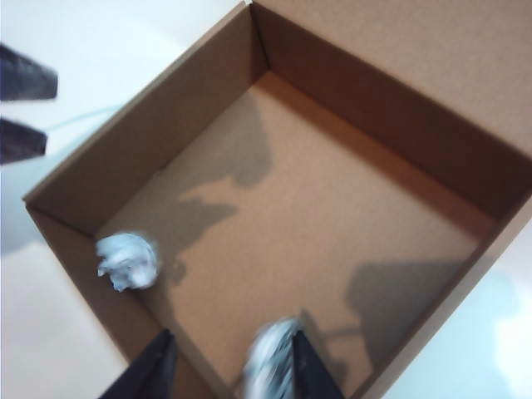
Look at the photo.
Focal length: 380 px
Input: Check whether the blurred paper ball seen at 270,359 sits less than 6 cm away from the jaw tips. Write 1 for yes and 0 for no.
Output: 0
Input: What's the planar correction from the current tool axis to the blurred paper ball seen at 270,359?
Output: right: 0.8 cm / down: 8.5 cm
